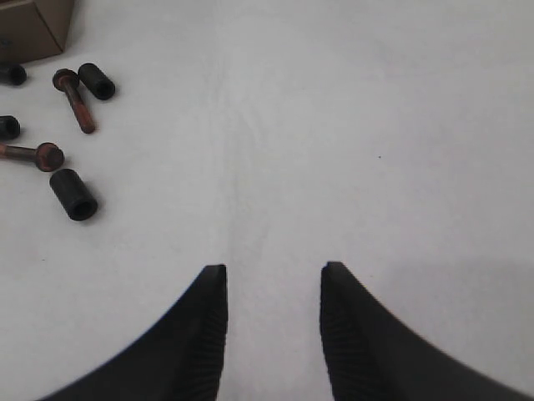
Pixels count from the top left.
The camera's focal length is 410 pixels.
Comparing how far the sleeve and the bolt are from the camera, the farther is the bolt.
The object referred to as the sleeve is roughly 38mm long.
